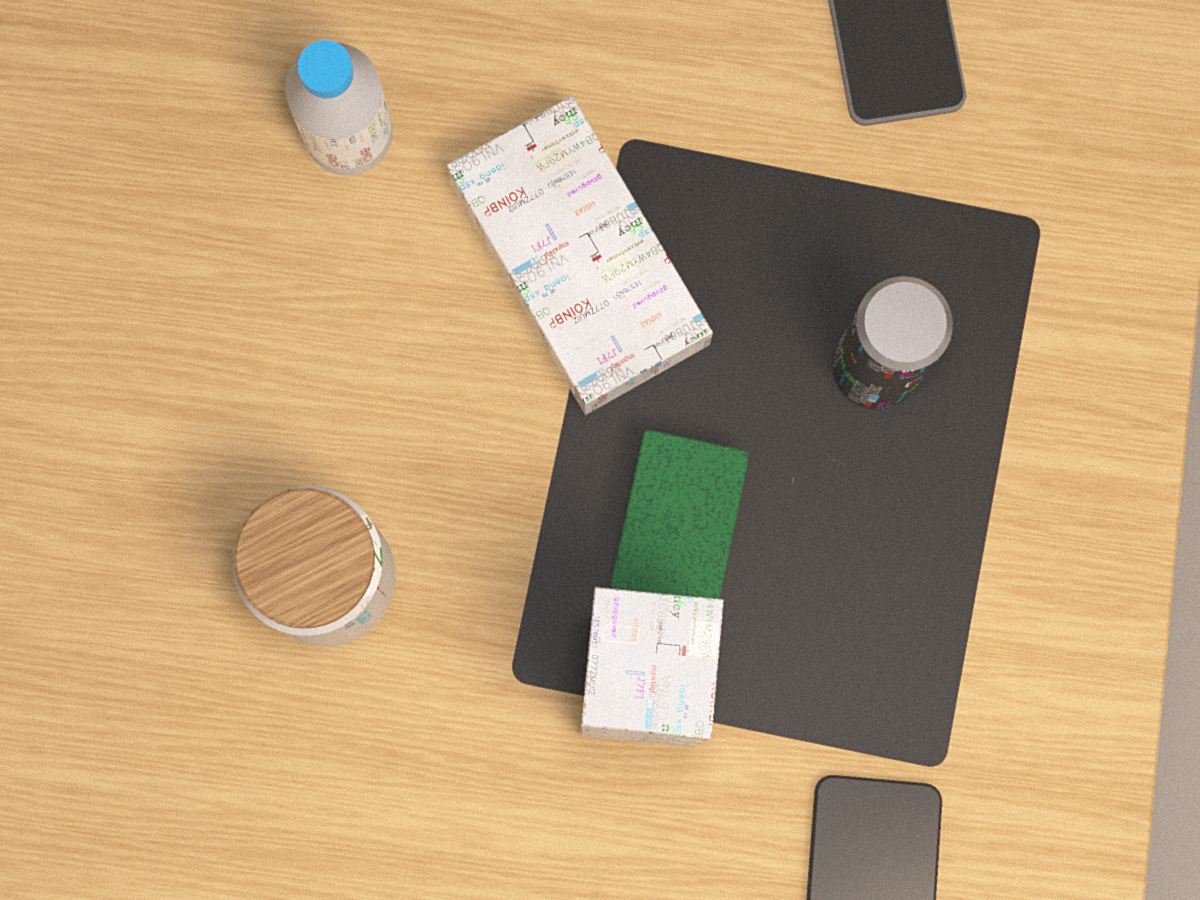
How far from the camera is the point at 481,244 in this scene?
1.40 metres

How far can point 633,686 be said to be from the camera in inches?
45.93

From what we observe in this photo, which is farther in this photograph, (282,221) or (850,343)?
(282,221)

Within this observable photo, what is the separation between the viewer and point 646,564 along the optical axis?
1.33 meters

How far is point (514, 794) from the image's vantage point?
1.35 meters

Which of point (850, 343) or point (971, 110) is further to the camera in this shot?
point (971, 110)

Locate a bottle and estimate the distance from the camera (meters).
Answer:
(339, 107), 1.301 meters

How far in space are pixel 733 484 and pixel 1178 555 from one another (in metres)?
0.78

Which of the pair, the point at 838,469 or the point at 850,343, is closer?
the point at 850,343

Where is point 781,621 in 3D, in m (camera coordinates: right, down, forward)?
(0.108, 0.102, 1.364)

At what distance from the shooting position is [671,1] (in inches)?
56.01

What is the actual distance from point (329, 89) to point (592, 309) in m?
0.20

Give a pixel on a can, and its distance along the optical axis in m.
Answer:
(892, 342), 1.253 m

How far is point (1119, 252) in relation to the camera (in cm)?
140.0

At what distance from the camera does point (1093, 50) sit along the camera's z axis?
4.656 feet

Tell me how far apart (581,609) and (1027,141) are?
39.8cm

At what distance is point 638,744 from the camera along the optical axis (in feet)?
4.44

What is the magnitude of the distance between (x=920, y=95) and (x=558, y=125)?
22.6 cm

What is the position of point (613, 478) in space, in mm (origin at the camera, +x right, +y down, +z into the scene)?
(8, 17, 1376)
